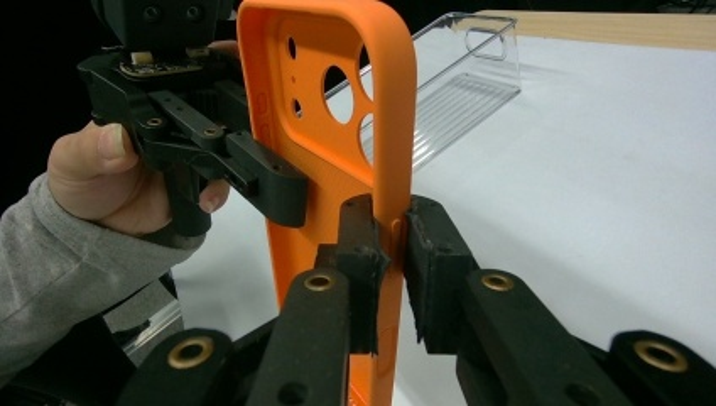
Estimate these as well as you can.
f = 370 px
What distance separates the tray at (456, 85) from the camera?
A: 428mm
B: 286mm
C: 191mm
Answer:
A
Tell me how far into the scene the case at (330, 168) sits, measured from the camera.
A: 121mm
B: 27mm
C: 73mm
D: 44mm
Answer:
A
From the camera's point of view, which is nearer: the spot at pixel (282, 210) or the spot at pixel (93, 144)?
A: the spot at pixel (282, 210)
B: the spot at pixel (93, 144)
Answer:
A
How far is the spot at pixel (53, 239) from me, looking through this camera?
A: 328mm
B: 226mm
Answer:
B
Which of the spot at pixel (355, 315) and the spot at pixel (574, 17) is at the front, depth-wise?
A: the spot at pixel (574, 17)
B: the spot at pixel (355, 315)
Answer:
B
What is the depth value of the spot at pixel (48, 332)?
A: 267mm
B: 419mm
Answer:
A
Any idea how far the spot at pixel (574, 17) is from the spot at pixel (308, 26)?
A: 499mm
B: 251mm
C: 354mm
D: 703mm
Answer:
A
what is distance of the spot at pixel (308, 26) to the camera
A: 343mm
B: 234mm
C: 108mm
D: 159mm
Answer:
C
